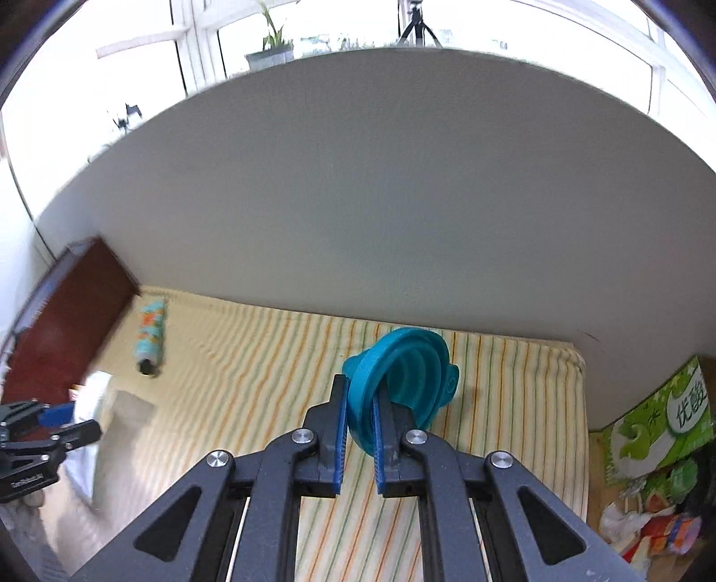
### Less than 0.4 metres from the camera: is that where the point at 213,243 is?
yes

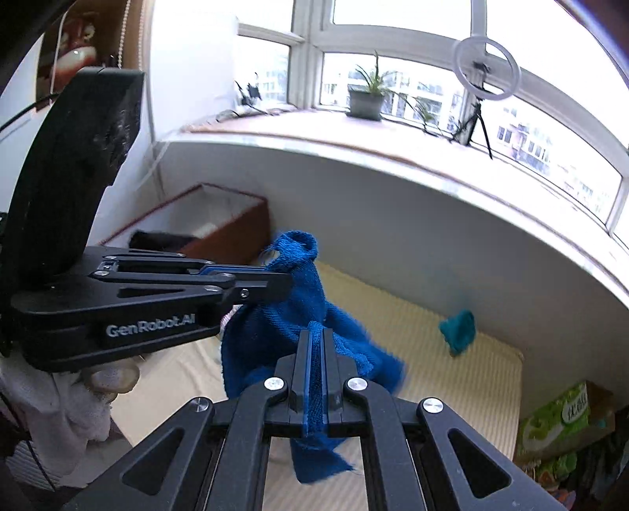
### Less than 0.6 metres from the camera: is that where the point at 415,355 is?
yes

